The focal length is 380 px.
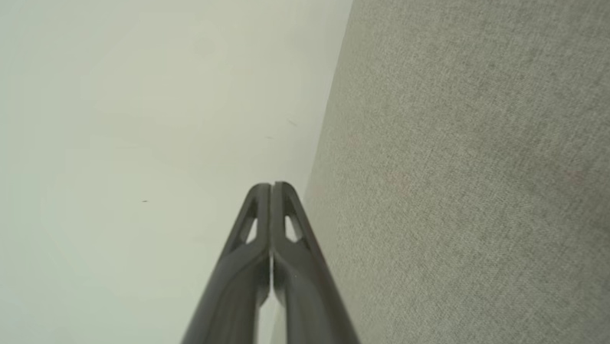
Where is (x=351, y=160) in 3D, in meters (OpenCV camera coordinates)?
(0.044, -0.012, 0.364)

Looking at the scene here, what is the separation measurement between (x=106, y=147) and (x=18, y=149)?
12.4cm

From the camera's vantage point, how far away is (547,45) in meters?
0.169

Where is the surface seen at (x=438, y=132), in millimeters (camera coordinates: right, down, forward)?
(81, -24, 233)

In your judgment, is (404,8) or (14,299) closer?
(404,8)

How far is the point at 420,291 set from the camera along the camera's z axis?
0.229m

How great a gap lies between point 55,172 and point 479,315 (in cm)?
58.1

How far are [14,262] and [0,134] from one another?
0.212 metres

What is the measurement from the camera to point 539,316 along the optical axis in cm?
15.6

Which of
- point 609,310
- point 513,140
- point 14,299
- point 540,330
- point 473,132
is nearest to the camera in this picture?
point 609,310

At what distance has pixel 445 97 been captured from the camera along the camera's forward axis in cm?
23.0

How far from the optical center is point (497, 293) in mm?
177

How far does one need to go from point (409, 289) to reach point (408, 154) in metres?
0.090

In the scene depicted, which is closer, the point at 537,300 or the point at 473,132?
the point at 537,300

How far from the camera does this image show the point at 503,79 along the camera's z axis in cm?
18.9

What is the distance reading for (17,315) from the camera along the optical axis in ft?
1.929

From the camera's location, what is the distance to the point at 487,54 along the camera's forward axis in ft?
0.661

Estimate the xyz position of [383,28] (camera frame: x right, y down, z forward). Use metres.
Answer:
(0.069, -0.126, 0.338)

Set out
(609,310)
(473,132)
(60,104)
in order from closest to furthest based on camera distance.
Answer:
(609,310)
(473,132)
(60,104)

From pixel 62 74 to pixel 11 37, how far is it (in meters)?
0.073

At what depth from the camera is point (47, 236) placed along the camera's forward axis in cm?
56.5

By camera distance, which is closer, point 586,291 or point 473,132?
point 586,291

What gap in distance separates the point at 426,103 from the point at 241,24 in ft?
1.175
